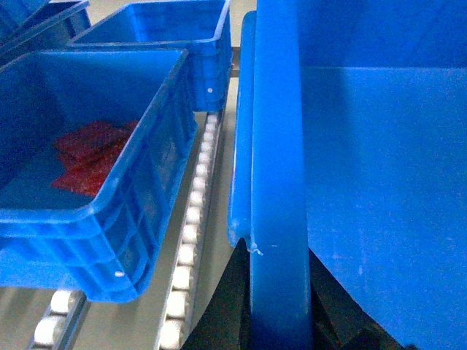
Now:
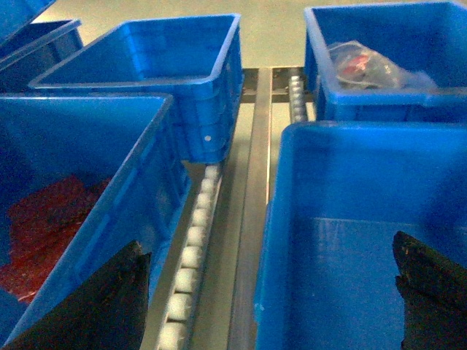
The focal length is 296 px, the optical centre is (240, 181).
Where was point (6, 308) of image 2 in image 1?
[69, 199]
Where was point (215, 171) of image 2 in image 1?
[215, 118]
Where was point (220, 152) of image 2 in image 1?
[218, 103]
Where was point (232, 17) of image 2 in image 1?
[223, 0]
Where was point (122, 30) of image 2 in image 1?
[128, 10]
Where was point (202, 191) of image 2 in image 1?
[206, 131]
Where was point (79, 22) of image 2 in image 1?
[87, 3]
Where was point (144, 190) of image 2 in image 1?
[172, 110]
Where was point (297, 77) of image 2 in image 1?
hidden
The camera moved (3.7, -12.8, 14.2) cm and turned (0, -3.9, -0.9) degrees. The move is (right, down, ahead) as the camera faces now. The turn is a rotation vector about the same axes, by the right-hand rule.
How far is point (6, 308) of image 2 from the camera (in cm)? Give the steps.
In image 1: (69, 199)
Lens distortion: small
Corrected for the turn = (69, 199) rotated by (0, 3.9, 0.9) degrees = (95, 196)
Disparity in y = 196 − 308 = -112 px
Pixels from centre = 196 − 181 = 15 px
Depth = (focal length × move down − pixels from centre × move ahead) / disparity = (296 × (-12.8) − 15 × 14.2) / (-112) = (-3788.8 − 213) / (-112) = -4001.8 / (-112) = 35.7 cm
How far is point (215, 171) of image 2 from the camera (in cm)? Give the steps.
In image 1: (215, 118)
Lens distortion: small
Corrected for the turn = (215, 118) rotated by (0, 3.9, 0.9) degrees = (236, 118)
Disparity in y = 118 − 171 = -53 px
Pixels from centre = 118 − 181 = -63 px
Depth = (focal length × move down − pixels from centre × move ahead) / disparity = (296 × (-12.8) − (-63) × 14.2) / (-53) = (-3788.8 − (-894.6)) / (-53) = -2894.2 / (-53) = 54.6 cm
